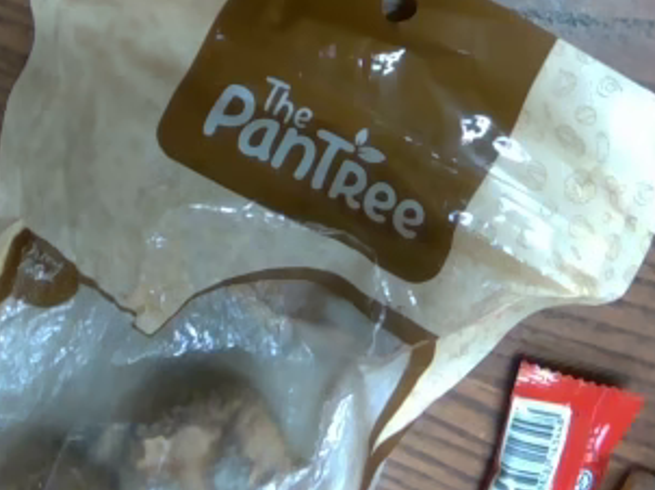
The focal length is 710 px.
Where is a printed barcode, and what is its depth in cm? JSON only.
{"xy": [536, 426], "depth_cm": 18.9}
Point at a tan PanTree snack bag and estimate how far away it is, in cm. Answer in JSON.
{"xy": [330, 170], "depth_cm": 15.4}
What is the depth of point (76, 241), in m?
0.17
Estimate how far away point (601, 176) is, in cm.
16.0
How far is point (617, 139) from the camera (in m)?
0.16
